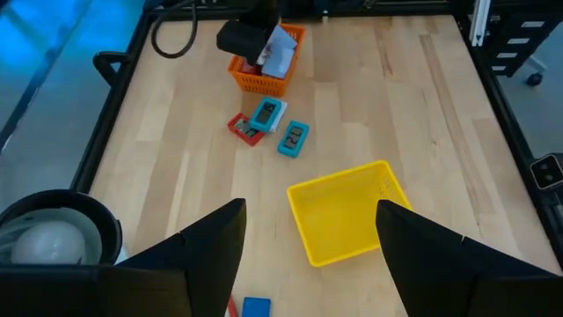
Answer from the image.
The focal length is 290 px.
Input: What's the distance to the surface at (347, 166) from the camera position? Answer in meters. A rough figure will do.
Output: 0.48 meters
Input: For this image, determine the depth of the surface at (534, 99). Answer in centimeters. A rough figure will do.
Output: 162 centimeters
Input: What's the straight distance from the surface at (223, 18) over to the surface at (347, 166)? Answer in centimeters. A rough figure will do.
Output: 48 centimeters
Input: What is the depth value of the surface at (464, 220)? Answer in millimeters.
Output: 426 millimeters
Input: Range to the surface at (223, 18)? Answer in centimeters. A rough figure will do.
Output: 68 centimeters
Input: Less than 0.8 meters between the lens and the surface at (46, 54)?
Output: nope
